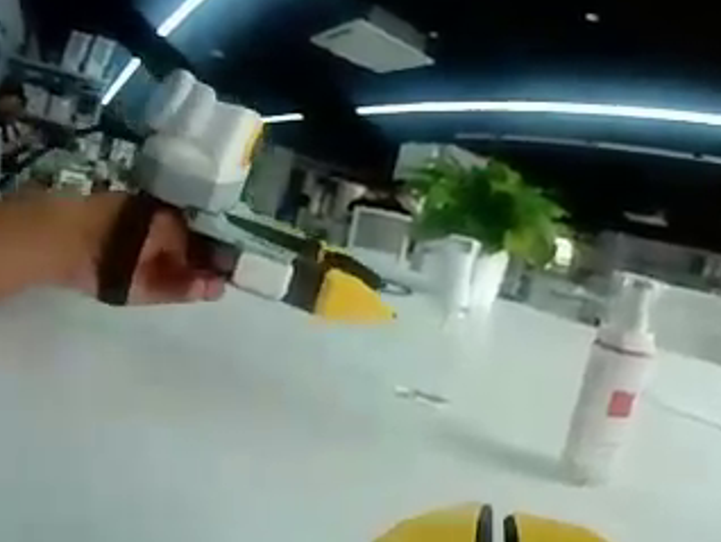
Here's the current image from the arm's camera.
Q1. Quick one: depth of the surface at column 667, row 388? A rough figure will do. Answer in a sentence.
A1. From the viewpoint of this photo, the surface at column 667, row 388 is 53 cm away.

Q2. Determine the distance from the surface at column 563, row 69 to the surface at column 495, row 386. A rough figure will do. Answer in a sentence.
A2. The distance of the surface at column 563, row 69 from the surface at column 495, row 386 is about 374 cm.

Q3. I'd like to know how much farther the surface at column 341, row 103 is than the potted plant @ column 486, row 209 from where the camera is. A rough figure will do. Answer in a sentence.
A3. Along the optical axis, the surface at column 341, row 103 is offset behind the potted plant @ column 486, row 209 by 460 cm.

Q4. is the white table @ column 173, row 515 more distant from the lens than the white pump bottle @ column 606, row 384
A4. no

